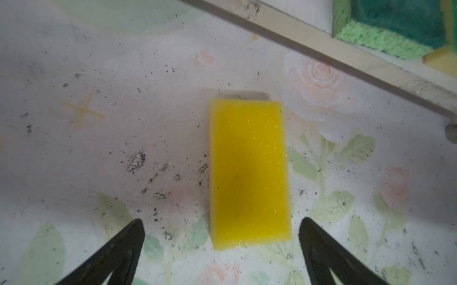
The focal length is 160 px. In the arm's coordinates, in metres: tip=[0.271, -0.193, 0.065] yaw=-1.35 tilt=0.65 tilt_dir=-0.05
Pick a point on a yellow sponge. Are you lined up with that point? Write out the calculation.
Yellow sponge: at (250, 206)
Spot straight below the gripper: (213, 213)
Error right in the picture ≈ 0.030 m
Error up in the picture ≈ 0.003 m
Picture right, in the arm's axes = (cos(yaw), sin(yaw)) = (cos(-1.35), sin(-1.35)) = (0.219, -0.976)
Picture up, in the arm's axes = (-sin(yaw), cos(yaw)) = (0.976, 0.219)
Move = error right × picture right + error up × picture up = 0.030 × (0.219, -0.976) + 0.003 × (0.976, 0.219) = (0.009, -0.029) m
Target = tip + move = (0.271, -0.193) + (0.009, -0.029) = (0.280, -0.222) m
Distance to move = √(0.009² + (-0.029)²) = 0.030 m
Lined up (within 0.02 m)? 0.030 ≥ 0.02, so no
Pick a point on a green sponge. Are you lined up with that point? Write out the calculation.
Green sponge: at (397, 27)
Spot straight below the gripper: (213, 213)
Error right in the picture ≈ 0.104 m
Error up in the picture ≈ 0.113 m
Picture right, in the arm's axes = (cos(yaw), sin(yaw)) = (cos(-1.35), sin(-1.35)) = (0.219, -0.976)
Picture up, in the arm's axes = (-sin(yaw), cos(yaw)) = (0.976, 0.219)
Move = error right × picture right + error up × picture up = 0.104 × (0.219, -0.976) + 0.113 × (0.976, 0.219) = (0.133, -0.077) m
Target = tip + move = (0.271, -0.193) + (0.133, -0.077) = (0.404, -0.270) m
Distance to move = √(0.133² + (-0.077)²) = 0.154 m
Lined up (within 0.02 m)? 0.154 ≥ 0.02, so no
